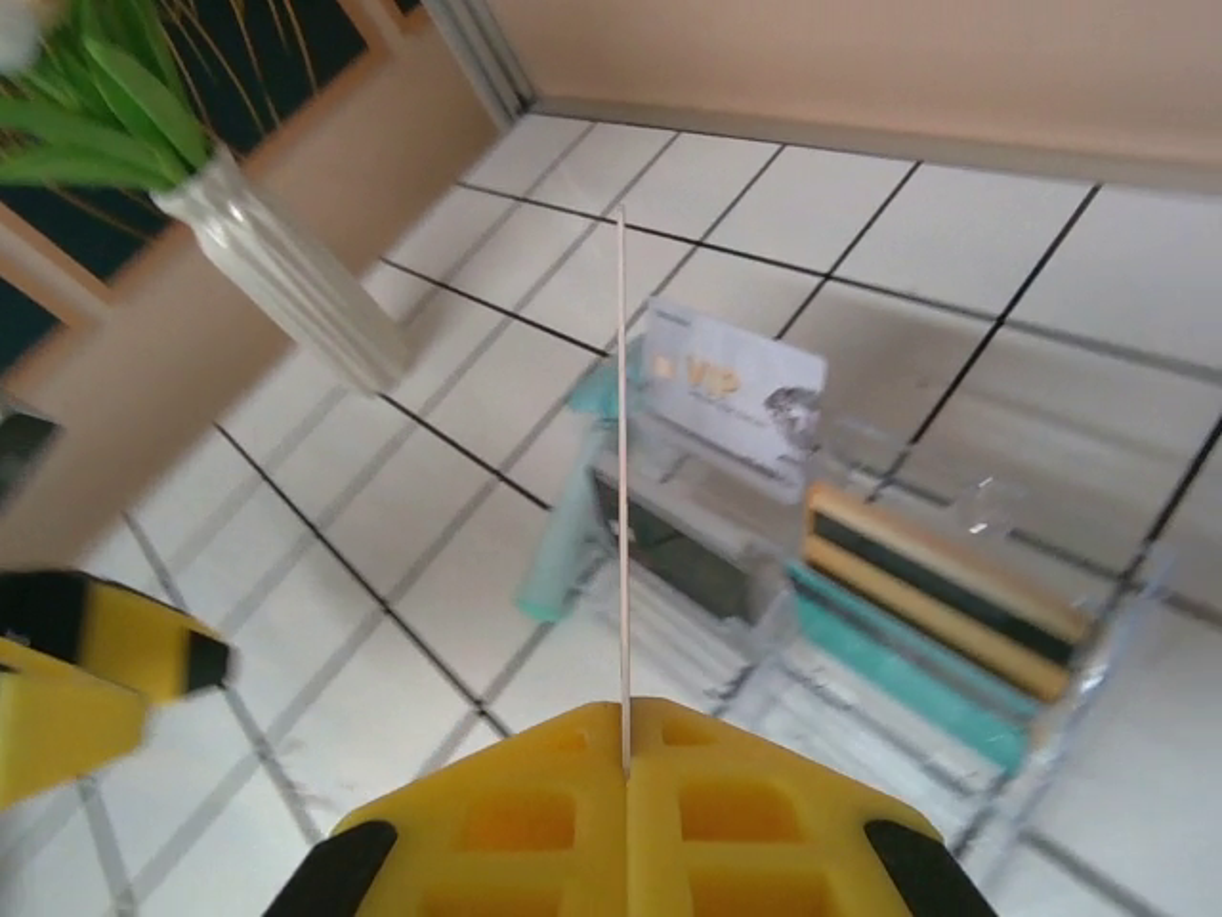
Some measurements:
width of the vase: 6 cm
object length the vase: 18 cm
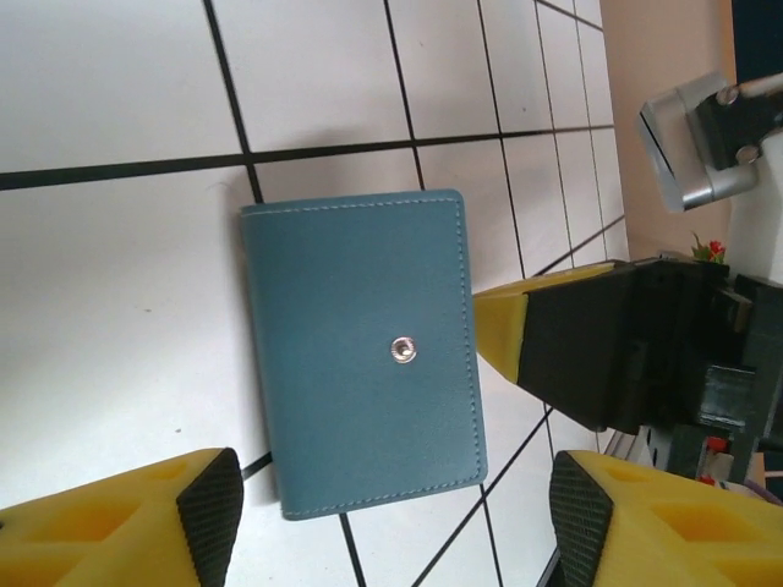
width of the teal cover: 7 cm
